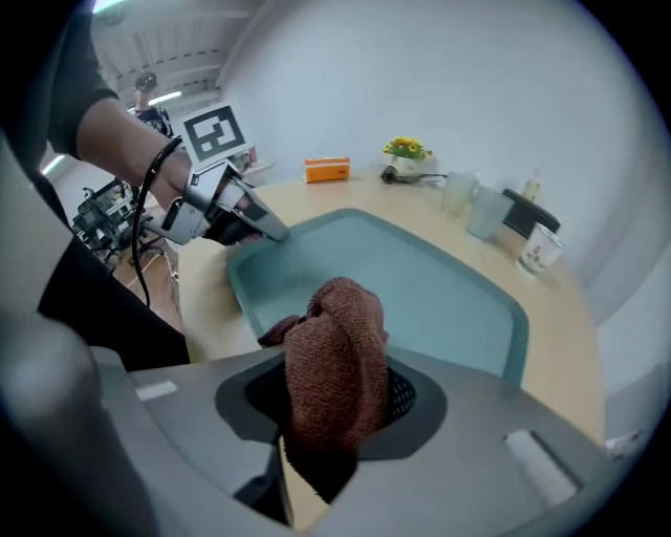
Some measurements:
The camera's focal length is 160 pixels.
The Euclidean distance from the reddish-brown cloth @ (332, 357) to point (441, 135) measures 958 millimeters.
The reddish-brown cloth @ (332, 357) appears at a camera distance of 76 millimeters.
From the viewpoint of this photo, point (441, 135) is 537 millimeters away.
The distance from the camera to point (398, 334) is 135 millimeters.
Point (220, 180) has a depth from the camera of 129 millimeters.
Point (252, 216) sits 172 millimeters from the camera.
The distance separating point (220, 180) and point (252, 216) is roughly 54 millimeters.
